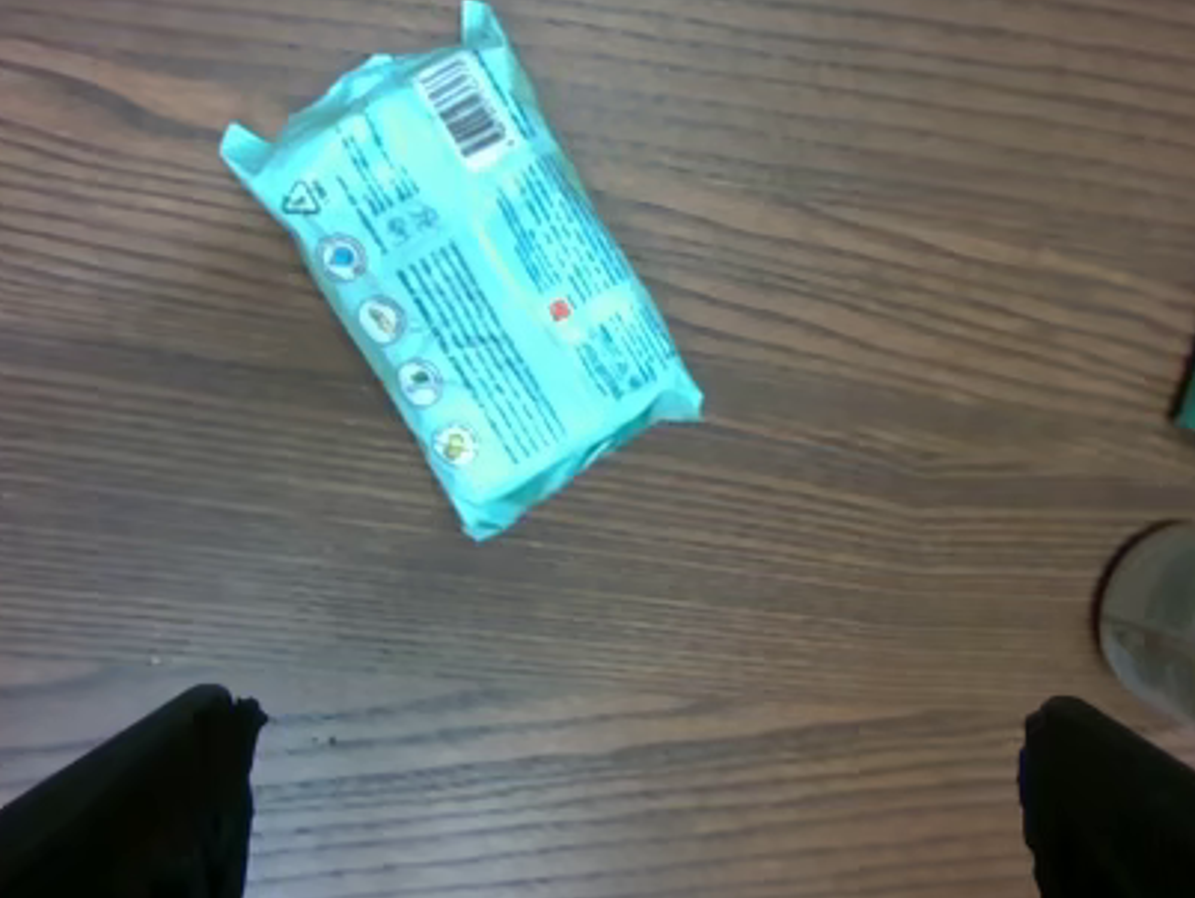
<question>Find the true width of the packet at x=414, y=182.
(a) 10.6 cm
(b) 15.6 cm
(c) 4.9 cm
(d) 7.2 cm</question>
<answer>(d)</answer>
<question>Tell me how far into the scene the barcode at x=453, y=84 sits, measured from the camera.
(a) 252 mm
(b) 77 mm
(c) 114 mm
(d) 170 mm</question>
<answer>(a)</answer>
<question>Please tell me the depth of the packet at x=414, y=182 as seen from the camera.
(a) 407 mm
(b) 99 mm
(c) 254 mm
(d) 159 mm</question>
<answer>(c)</answer>
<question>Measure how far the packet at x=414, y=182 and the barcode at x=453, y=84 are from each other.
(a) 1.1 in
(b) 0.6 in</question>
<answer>(a)</answer>
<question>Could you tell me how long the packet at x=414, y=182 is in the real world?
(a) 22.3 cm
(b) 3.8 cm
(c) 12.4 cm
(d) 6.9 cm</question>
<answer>(c)</answer>
